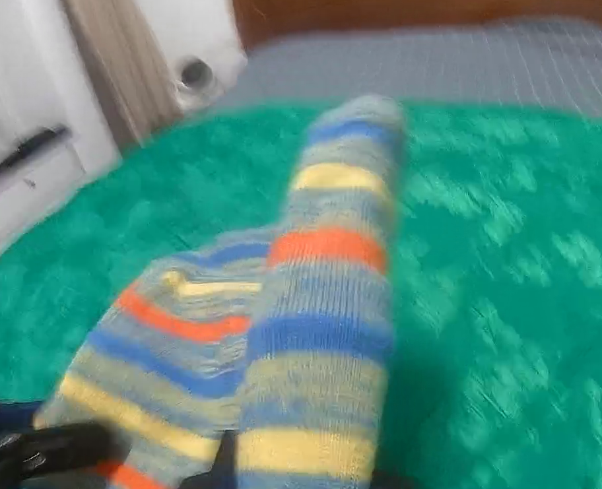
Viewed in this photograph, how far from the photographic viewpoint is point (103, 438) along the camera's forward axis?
122 mm

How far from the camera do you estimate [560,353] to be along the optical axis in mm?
229

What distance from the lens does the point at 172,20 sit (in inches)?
76.80

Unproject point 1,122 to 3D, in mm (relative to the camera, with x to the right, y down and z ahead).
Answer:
(-1814, -886, 1955)

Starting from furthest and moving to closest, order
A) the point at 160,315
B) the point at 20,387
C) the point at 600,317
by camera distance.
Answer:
the point at 20,387 → the point at 600,317 → the point at 160,315

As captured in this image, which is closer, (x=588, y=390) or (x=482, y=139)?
(x=588, y=390)

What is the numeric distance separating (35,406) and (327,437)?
0.140m

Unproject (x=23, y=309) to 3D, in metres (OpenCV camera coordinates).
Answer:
(-0.381, 0.068, 0.460)

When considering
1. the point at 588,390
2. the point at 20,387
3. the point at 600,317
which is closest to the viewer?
the point at 588,390

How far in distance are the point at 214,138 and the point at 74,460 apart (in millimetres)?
885

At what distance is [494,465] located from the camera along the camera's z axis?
179 millimetres

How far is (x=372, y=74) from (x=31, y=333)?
1.061 metres

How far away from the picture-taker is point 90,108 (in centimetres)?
200.6

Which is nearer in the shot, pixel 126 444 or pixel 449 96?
pixel 126 444

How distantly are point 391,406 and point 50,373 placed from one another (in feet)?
1.057

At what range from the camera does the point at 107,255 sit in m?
0.516

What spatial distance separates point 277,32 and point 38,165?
133.8cm

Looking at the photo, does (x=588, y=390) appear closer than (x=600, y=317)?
Yes

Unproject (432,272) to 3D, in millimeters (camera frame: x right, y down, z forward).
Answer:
(111, 21, 333)

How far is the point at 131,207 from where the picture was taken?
0.658 m

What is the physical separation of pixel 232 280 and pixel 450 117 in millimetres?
672

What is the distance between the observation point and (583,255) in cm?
31.0

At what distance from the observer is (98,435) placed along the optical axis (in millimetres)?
121
